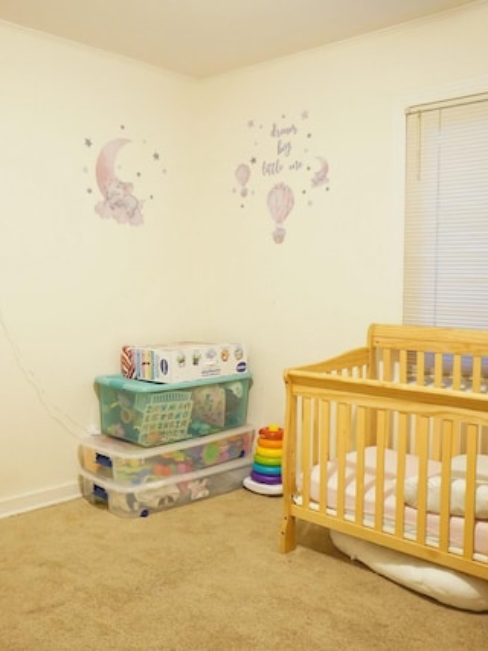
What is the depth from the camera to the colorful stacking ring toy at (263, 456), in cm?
327.0
